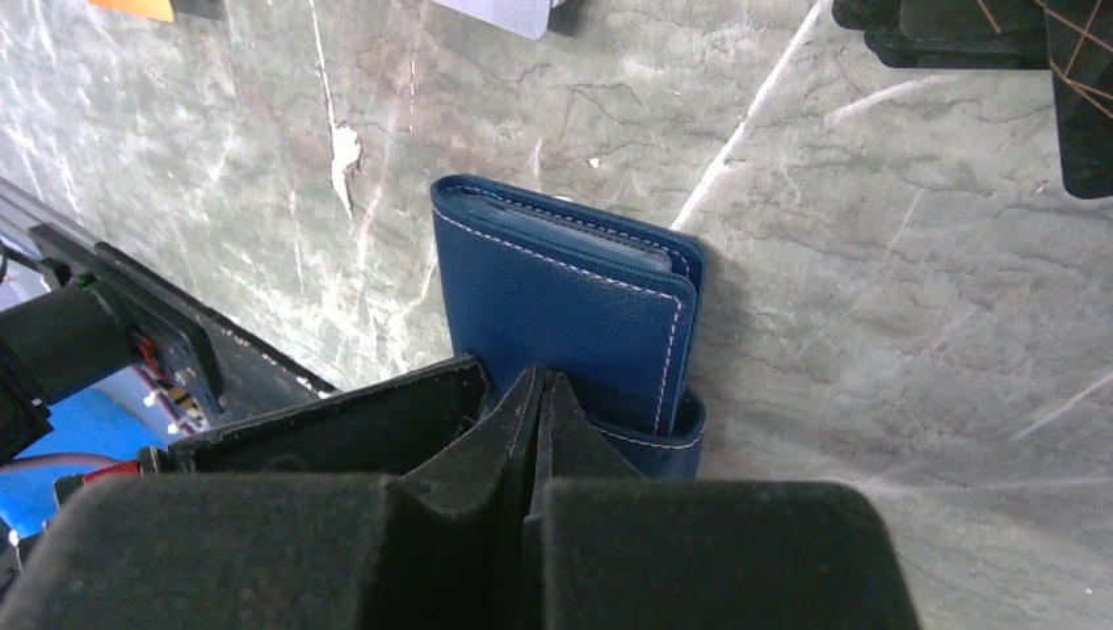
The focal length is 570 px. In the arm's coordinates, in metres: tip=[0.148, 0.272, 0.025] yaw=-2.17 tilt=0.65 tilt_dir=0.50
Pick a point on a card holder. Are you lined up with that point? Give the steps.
Card holder: pixel (570, 281)
Spot straight below the gripper: (584, 347)
Gap right in the image ~ 0.004 m
Gap up in the image ~ 0.031 m
Image right, in the arm's axes = (cos(yaw), sin(yaw)) = (cos(-2.17), sin(-2.17)) = (-0.564, -0.826)
Image up, in the arm's axes = (-sin(yaw), cos(yaw)) = (0.826, -0.564)
Move = gap right * image right + gap up * image up = 0.004 * (-0.564, -0.826) + 0.031 * (0.826, -0.564) = (0.023, -0.021) m
Goal = tip + move = (0.148, 0.272) + (0.023, -0.021) = (0.171, 0.251) m
Length of the move = sqrt(0.023**2 + (-0.021)**2) = 0.031 m
Lined up (within 0.02 m)? 0.031 >= 0.02, so no
